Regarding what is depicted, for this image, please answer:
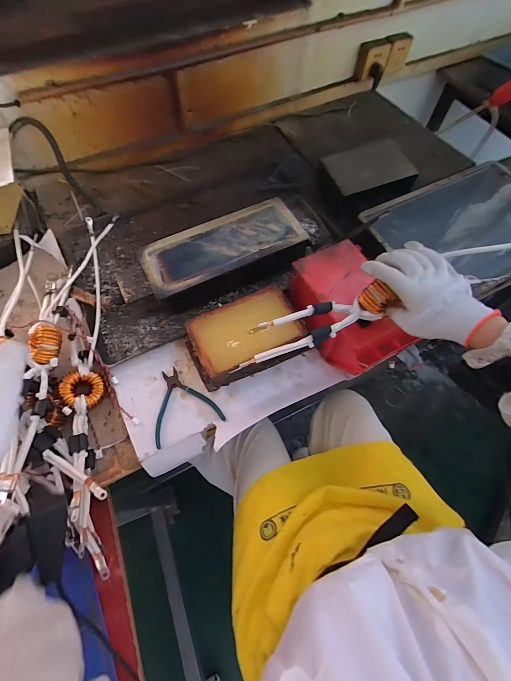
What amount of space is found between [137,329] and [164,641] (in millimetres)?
916

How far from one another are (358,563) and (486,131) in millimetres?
1431

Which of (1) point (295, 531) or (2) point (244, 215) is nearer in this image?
(1) point (295, 531)

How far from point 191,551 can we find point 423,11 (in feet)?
6.385

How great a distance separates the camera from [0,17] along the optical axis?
0.612 meters

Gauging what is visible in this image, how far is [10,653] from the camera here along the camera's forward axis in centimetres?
22.7

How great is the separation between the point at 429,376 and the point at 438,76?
122.8 cm

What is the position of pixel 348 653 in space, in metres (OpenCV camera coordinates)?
(0.056, 0.190, 0.188)

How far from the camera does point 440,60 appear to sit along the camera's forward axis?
112.7 cm

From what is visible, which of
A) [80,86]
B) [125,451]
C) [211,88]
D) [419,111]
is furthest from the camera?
[419,111]

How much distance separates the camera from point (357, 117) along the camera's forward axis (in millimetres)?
1034

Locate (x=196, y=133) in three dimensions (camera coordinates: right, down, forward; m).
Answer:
(-0.185, -0.649, 0.974)

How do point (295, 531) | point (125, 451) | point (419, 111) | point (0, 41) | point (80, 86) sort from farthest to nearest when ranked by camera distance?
point (419, 111), point (80, 86), point (0, 41), point (125, 451), point (295, 531)

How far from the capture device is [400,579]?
0.262 metres

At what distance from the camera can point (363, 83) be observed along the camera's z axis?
3.373 ft

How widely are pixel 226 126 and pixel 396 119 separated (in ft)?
1.799

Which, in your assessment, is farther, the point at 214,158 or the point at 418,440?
the point at 418,440

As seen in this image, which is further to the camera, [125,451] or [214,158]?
[214,158]

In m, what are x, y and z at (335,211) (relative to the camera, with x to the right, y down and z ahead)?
(0.201, -0.324, 0.778)

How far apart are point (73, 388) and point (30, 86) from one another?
0.689 meters

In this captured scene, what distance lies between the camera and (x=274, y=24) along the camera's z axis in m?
0.824

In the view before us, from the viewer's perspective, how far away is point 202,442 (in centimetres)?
57.0

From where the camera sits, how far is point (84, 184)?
84.2 centimetres
